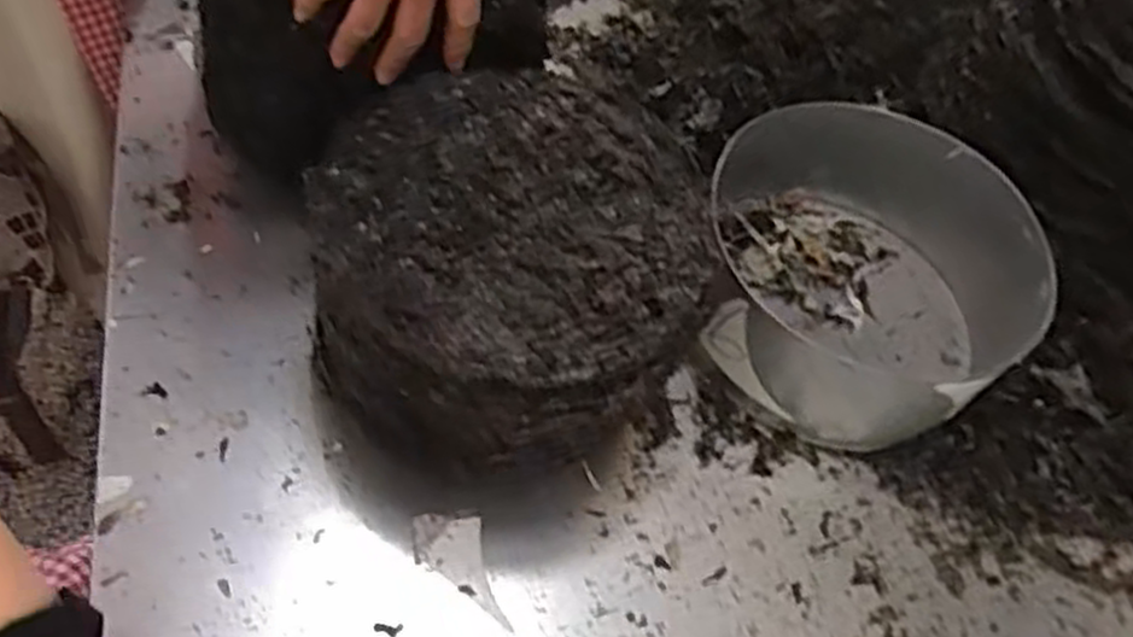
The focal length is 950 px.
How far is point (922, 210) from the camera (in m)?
0.558
